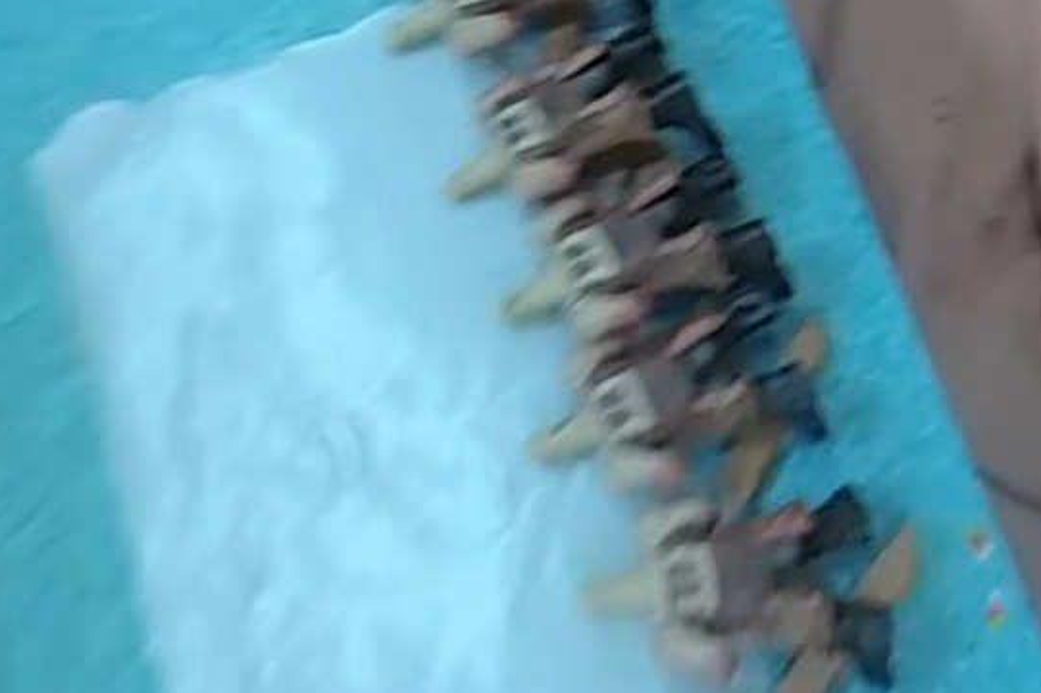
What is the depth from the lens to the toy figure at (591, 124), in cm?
29.3
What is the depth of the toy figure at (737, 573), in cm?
26.3
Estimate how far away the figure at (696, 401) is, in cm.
27.5
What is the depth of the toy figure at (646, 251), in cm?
28.5
